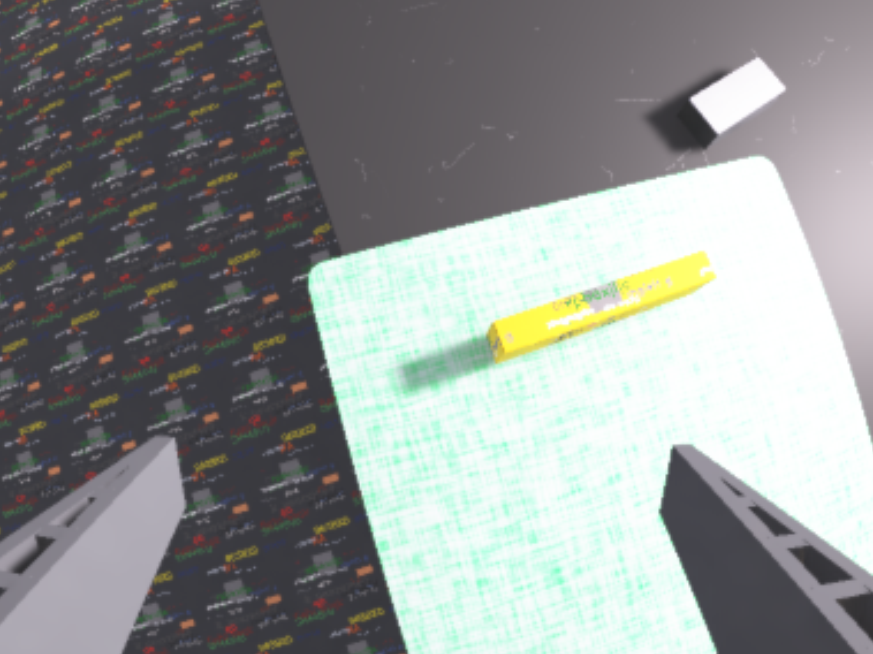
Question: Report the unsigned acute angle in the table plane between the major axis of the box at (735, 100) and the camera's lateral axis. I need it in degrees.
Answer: ~34 degrees.

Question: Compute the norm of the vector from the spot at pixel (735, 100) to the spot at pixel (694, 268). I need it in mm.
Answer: ~167 mm.

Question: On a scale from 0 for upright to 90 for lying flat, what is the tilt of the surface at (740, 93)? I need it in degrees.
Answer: ~90 degrees.

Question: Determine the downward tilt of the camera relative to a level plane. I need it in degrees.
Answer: ~78 degrees.

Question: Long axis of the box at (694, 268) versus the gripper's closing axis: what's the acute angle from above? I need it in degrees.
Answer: ~19 degrees.

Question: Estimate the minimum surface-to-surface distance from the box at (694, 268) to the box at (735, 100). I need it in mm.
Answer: ~108 mm.

